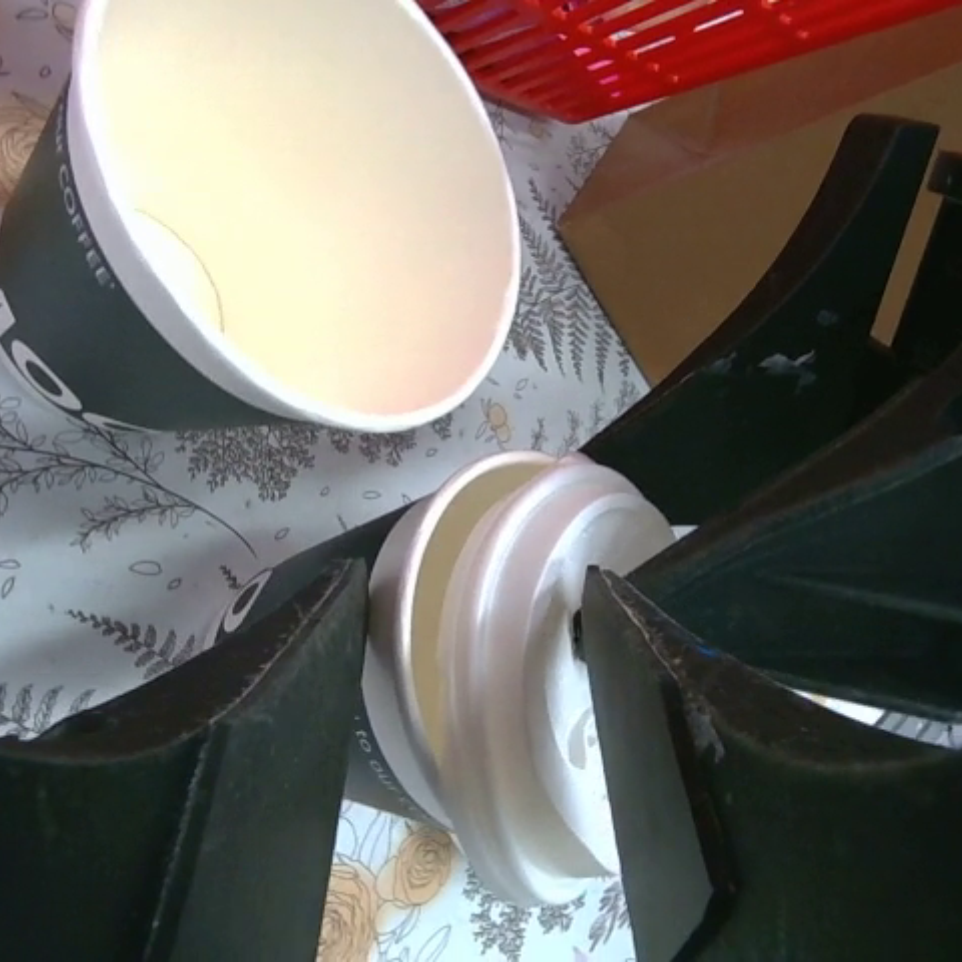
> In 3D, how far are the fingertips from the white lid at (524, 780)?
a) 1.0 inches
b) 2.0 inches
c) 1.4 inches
c) 1.4 inches
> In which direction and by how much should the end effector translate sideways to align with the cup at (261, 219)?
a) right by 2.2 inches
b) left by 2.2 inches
b) left by 2.2 inches
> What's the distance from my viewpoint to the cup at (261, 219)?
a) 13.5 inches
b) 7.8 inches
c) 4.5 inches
b) 7.8 inches
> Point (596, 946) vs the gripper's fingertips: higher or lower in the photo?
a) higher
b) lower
b) lower
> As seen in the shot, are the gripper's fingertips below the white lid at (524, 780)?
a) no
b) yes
a) no
